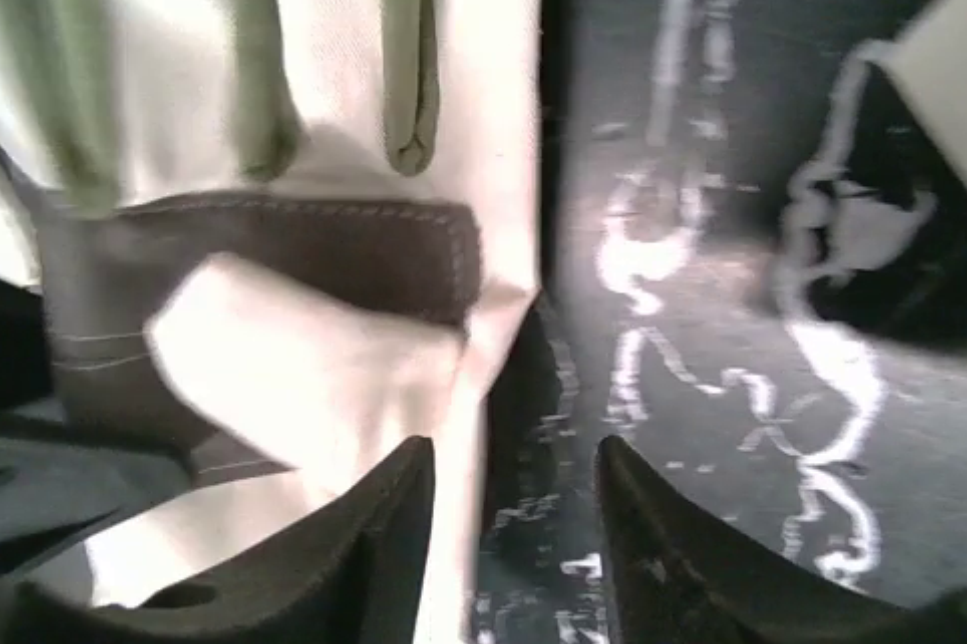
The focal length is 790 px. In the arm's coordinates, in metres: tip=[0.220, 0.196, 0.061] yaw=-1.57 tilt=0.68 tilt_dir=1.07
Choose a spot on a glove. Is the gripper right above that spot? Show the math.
Glove: pixel (261, 61)
Spot straight below the gripper: (640, 343)
Error right in the picture: about -0.082 m
Error up in the picture: about 0.058 m
Picture right, in the arm's axes = (cos(yaw), sin(yaw)) = (cos(-1.57), sin(-1.57)) = (0.001, -1.000)
Picture up, in the arm's axes = (-sin(yaw), cos(yaw)) = (1.000, 0.001)
Move = error right * picture right + error up * picture up = -0.082 * (0.001, -1.000) + 0.058 * (1.000, 0.001) = (0.058, 0.082) m
New position = tip + move = (0.220, 0.196) + (0.058, 0.082) = (0.278, 0.278) m
Distance to move = sqrt(0.058^2 + 0.082^2) = 0.100 m
Lined up (within 0.02 m)? 0.100 >= 0.02, so no
